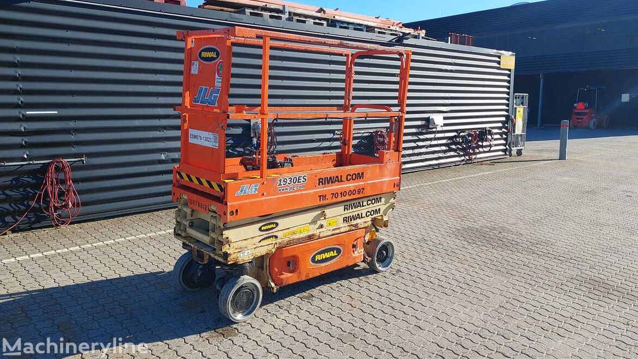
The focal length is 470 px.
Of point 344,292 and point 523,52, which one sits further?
point 523,52

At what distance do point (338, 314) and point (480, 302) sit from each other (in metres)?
1.57

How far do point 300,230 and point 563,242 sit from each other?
14.4ft

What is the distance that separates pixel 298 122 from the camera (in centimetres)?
993

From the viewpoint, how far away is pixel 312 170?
195 inches

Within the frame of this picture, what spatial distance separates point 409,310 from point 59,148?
5741mm

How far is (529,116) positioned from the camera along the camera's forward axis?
3284 cm

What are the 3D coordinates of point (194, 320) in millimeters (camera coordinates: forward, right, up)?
(4605, -1208, -1365)

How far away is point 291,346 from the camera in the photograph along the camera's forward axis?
13.7 feet

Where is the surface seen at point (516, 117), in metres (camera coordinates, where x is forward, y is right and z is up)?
(15.92, 6.66, 2.09)

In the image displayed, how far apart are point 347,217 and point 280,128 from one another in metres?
4.51

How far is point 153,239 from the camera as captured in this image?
6881mm

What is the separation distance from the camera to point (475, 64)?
13.9 metres

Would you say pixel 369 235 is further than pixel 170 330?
Yes

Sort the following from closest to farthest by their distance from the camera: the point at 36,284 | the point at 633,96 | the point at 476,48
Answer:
1. the point at 36,284
2. the point at 476,48
3. the point at 633,96

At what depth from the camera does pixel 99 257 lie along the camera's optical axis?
6.15 meters

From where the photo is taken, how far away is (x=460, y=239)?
23.7ft

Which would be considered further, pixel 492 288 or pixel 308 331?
pixel 492 288

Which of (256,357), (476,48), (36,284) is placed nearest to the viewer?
(256,357)

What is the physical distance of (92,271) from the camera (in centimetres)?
568

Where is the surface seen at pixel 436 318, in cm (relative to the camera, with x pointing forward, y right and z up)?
(472, 117, -139)

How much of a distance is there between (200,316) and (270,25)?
6150 mm

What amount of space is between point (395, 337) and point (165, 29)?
6347mm
